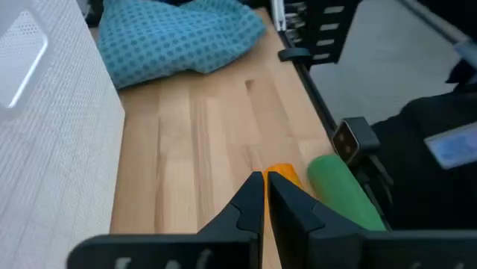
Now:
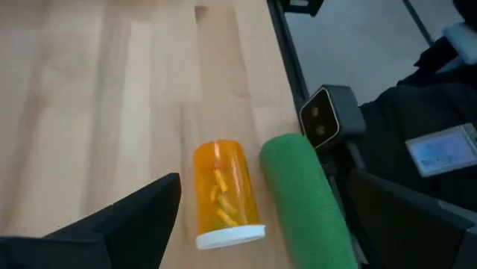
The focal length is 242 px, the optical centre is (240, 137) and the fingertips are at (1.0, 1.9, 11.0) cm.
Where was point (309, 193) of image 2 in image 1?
[346, 192]
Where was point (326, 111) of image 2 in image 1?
[348, 136]
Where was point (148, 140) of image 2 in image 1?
[230, 172]
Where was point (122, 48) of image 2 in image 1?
[204, 117]
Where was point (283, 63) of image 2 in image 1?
[315, 109]
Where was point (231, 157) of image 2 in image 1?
[287, 172]
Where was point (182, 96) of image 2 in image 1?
[247, 141]
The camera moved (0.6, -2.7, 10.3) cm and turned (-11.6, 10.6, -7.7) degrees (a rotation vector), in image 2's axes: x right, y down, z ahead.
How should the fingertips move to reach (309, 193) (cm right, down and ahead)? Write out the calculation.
Same point in image 1: (346, 192)
Lens distortion: small
With the camera's turn undone = (346, 192) rotated by (11.6, -10.6, 7.7) degrees = (290, 150)
Shift in y = 150 - 193 = -43 px
Pixels from centre = 150 - 137 = 13 px
Depth = (focal length * move down - pixels from centre * move ahead) / shift = (242 * (-2.7) - 13 * 10.3) / (-43) = (-653.4 - 133.9) / (-43) = -787.3 / (-43) = 18.3 cm
Right of the camera = (x - centre x) * depth / focal length = (309 - 240) * 18.3 / 242 = 5.2 cm
Down from the camera = (y - centre y) * depth / focal length = (193 - 137) * 18.3 / 242 = 4.2 cm
From the fingertips = (right, down, depth) - fingertips = (5.2, 4.2, 18.3) - (1.0, 1.9, 11.0) = (4.2, 2.3, 7.3) cm
Is that point where the fingertips would close? no
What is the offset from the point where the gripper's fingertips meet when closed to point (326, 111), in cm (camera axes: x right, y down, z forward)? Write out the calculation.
Same point in image 1: (348, 136)
Lens distortion: small
With the camera's turn undone = (348, 136) rotated by (11.6, -10.6, 7.7) degrees = (302, 99)
Shift in x = 302 - 326 = -24 px
Pixels from centre = 302 - 240 = 62 px
Depth = (focal length * move right - pixels from centre * move ahead) / shift = (242 * 0.6 - 62 * 10.3) / (-24) = (145.2 - 638.6) / (-24) = -493.4 / (-24) = 20.6 cm
Right of the camera = (x - centre x) * depth / focal length = (326 - 240) * 20.6 / 242 = 7.3 cm
Down from the camera = (y - centre y) * depth / focal length = (111 - 137) * 20.6 / 242 = -2.2 cm
From the fingertips = (right, down, depth) - fingertips = (7.3, -2.2, 20.6) - (1.0, 1.9, 11.0) = (6.3, -4.1, 9.6) cm
Is that point where the fingertips would close? no
